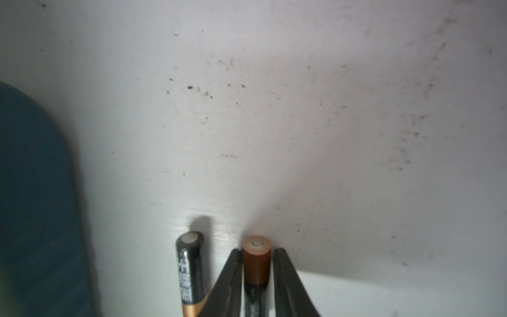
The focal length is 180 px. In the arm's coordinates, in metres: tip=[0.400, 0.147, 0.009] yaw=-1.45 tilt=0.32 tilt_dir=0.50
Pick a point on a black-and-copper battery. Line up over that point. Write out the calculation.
Black-and-copper battery: at (192, 285)
Spot straight below the gripper: (254, 259)
Error right in the picture ≈ -0.031 m
Error up in the picture ≈ -0.010 m
Picture right, in the arm's axes = (cos(yaw), sin(yaw)) = (cos(-1.45), sin(-1.45)) = (0.121, -0.993)
Picture up, in the arm's axes = (-sin(yaw), cos(yaw)) = (0.993, 0.121)
Move = error right · picture right + error up · picture up = -0.031 · (0.121, -0.993) + (-0.010) · (0.993, 0.121) = (-0.014, 0.030) m
New position = tip + move = (0.400, 0.147) + (-0.014, 0.030) = (0.386, 0.177) m
Length of the move = √((-0.014)² + 0.030²) = 0.033 m
Already lined up (within 0.02 m)? 0.033 ≥ 0.02, so no
